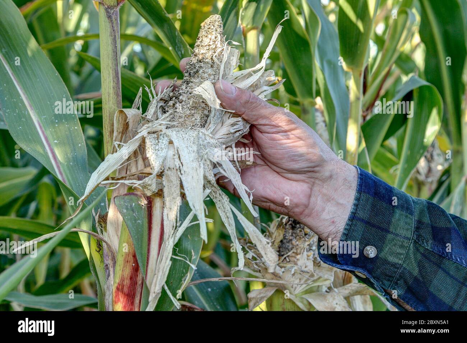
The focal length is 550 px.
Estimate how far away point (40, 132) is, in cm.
44.6
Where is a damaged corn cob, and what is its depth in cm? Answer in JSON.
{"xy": [187, 147], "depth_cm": 37.3}
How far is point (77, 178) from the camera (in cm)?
44.1
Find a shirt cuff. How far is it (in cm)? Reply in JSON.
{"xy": [374, 234], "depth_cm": 47.7}
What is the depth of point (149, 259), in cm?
36.6
